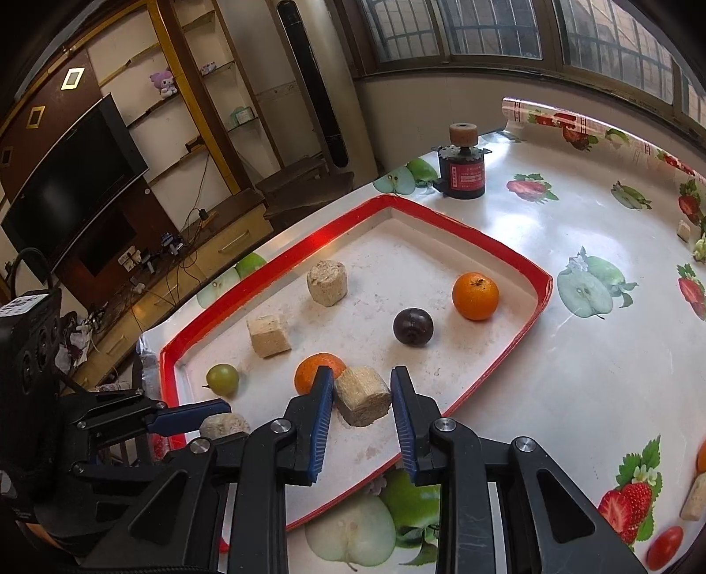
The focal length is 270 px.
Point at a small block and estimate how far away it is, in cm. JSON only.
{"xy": [268, 335], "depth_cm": 20.3}
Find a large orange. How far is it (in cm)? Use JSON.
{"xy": [476, 296], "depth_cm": 17.5}
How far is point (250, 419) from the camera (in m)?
0.184
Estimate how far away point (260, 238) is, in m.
1.667
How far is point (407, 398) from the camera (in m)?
0.095
